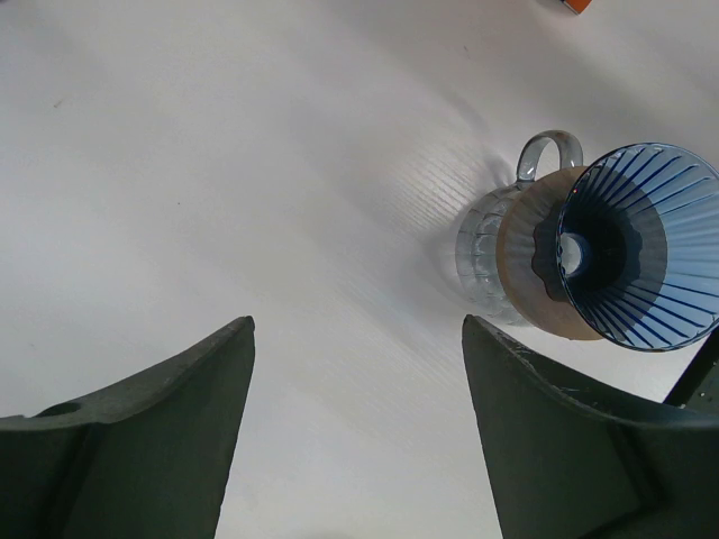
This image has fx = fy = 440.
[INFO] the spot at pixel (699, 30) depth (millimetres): 374
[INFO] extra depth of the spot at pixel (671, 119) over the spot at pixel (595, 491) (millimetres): 304
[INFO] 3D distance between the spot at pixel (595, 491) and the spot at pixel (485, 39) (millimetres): 370
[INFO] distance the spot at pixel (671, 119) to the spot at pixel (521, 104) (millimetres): 134
